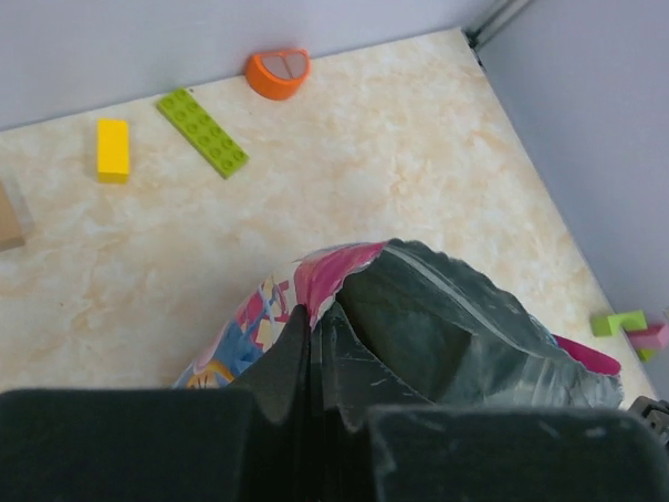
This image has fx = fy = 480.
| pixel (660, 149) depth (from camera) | 609 mm |
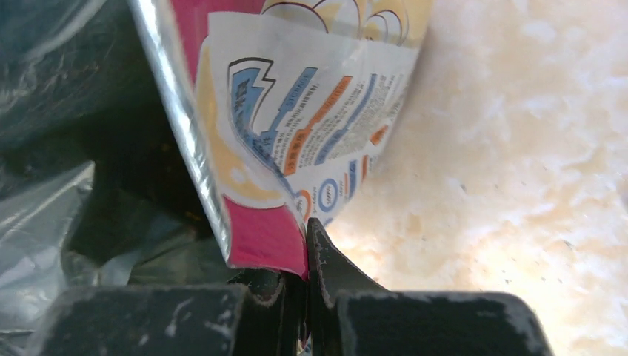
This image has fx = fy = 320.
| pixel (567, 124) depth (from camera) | 236 mm |
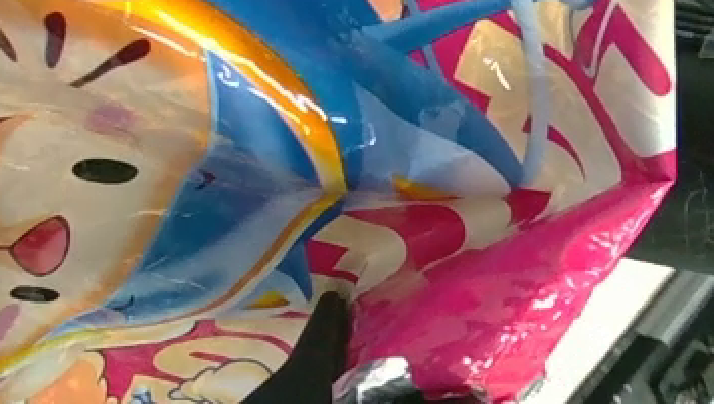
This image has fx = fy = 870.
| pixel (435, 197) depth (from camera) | 111 mm |
